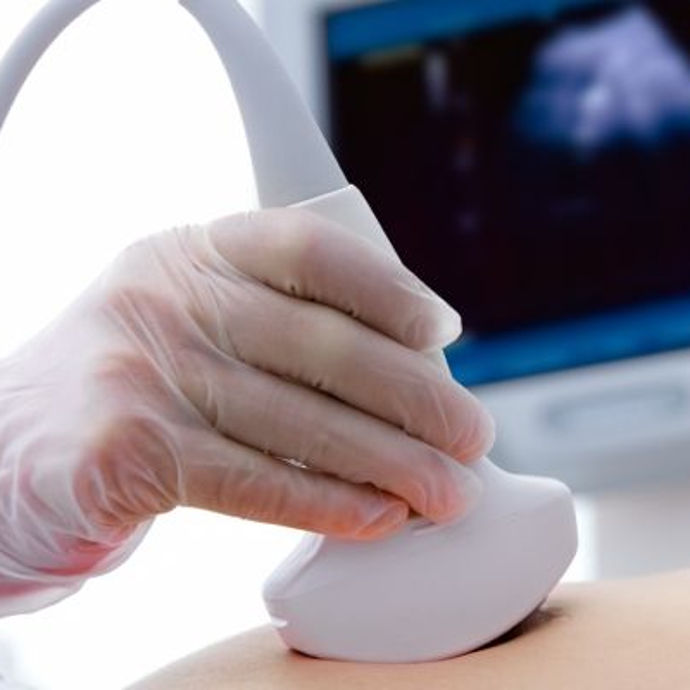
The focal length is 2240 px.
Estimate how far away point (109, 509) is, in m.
0.501
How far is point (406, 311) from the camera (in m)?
0.495
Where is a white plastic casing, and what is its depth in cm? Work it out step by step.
Location: (423, 556)
Opposite edges: (357, 190), (416, 659)
Size in pixels = sqrt((416 - 357)^2 + (659 - 190)^2) = 473 px
Actual size ≈ 10.5 cm
Distance = focal length * actual size / size in pixels = 2240 * 10.5 / 473 = 49.7 cm
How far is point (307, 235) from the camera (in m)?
0.486
